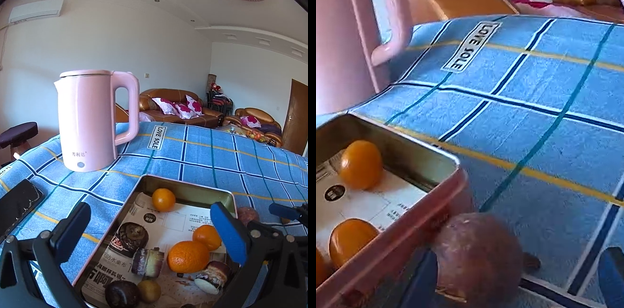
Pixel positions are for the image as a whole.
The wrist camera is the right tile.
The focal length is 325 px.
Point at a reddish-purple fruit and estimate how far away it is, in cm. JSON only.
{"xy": [481, 261], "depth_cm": 13.4}
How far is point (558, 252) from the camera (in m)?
0.182
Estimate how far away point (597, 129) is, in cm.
26.5
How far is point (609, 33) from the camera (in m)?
0.337
